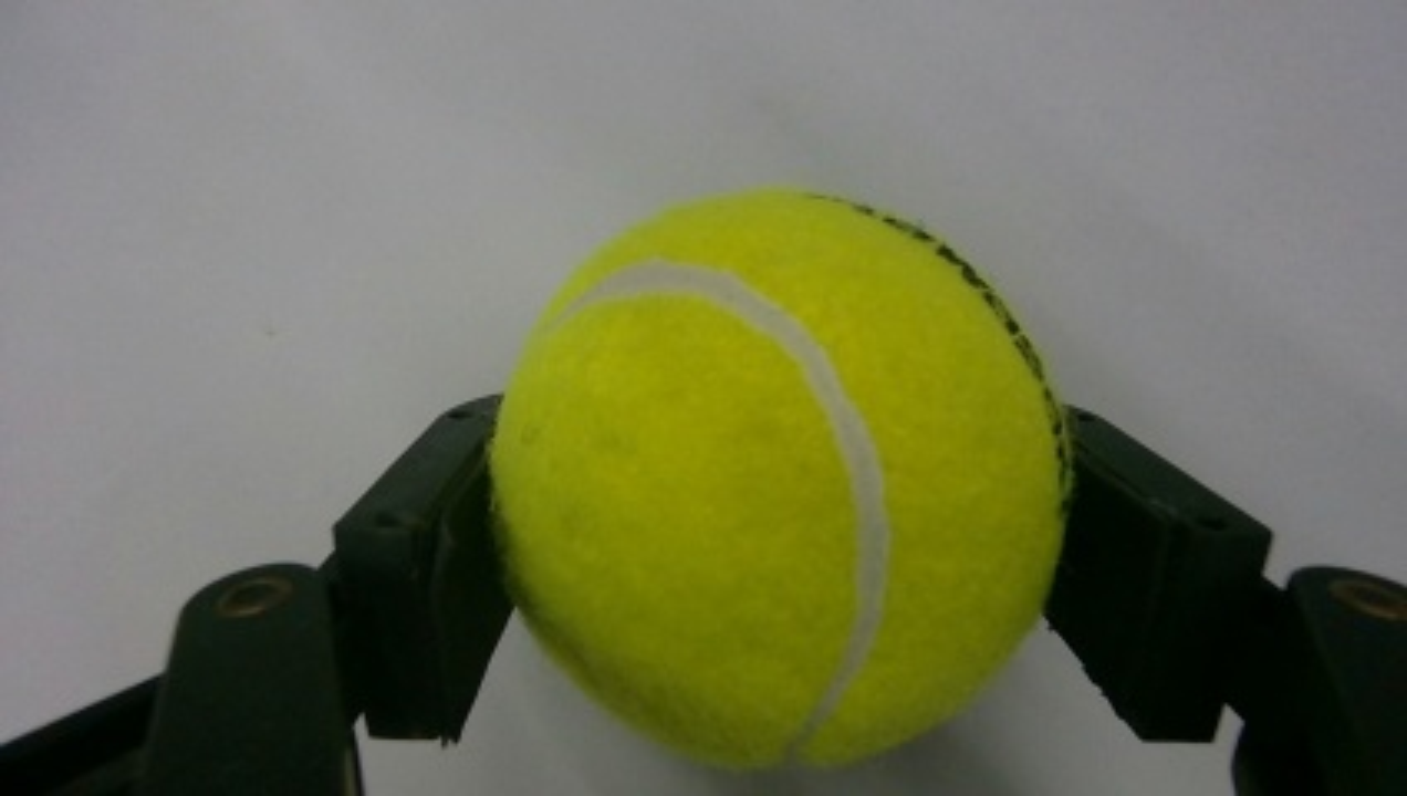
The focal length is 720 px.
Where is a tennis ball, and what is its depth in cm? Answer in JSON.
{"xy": [778, 459], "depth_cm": 6.2}
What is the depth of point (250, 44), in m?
0.15
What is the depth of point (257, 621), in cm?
6.0
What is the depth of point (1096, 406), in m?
0.13
